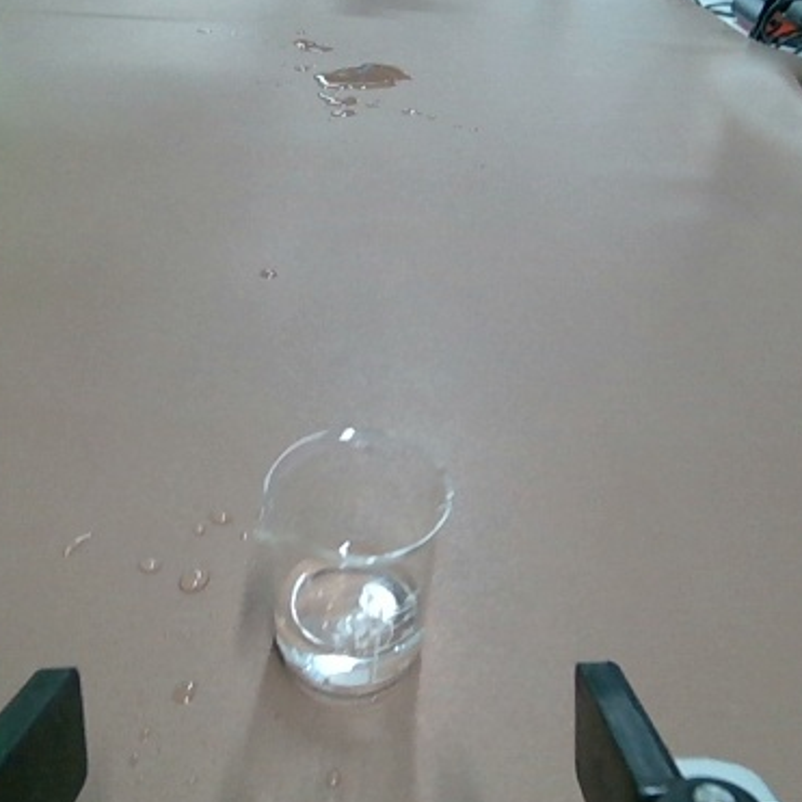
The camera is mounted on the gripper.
- distance, fingertips to the cup near 355,498: 0.141 m.
